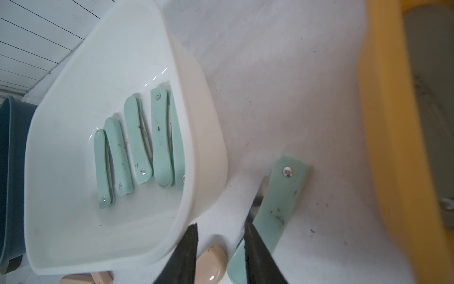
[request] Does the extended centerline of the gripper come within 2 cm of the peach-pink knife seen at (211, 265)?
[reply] No
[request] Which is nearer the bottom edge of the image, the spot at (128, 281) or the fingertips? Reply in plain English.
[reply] The spot at (128, 281) is nearer the bottom of the image than the fingertips.
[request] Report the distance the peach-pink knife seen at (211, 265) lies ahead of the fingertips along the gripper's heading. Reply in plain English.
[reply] Counting only the direction the gripper points, the peach-pink knife seen at (211, 265) is ahead of the jaw tips by 0.6 cm.
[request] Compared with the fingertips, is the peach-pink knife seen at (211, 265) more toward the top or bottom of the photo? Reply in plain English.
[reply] The peach-pink knife seen at (211, 265) is nearer the bottom of the photo than the fingertips.
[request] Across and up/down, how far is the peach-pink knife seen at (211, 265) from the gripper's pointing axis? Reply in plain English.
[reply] Aligning the claw with the peach-pink knife seen at (211, 265) in the gripper's own frame takes 0.8 cm left and 4.3 cm down.
